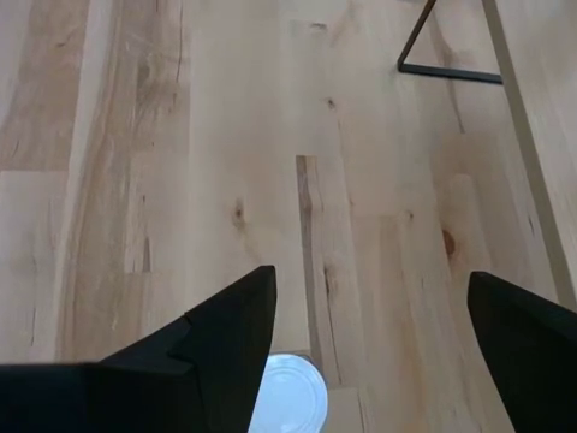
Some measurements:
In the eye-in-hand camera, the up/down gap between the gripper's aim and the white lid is 0.090 meters down.
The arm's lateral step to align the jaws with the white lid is 0.032 meters to the left.
